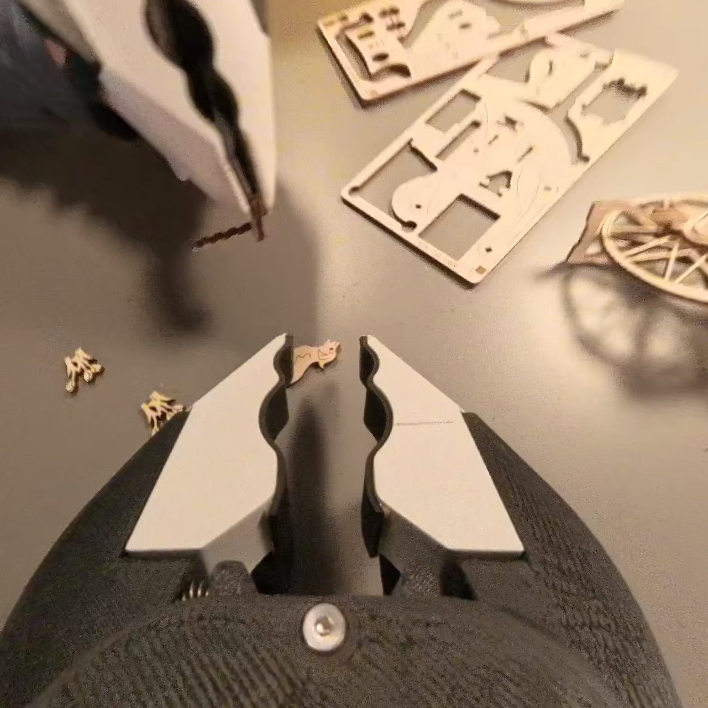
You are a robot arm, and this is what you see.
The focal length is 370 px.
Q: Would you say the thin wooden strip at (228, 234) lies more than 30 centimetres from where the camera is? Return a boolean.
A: false
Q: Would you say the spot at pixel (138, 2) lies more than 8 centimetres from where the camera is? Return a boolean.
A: true
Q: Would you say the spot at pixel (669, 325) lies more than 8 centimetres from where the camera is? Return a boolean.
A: true
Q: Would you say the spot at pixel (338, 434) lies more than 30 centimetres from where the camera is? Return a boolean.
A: false
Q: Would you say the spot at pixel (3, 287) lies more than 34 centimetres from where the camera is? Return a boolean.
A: false
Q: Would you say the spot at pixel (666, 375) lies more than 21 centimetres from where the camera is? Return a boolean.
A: false
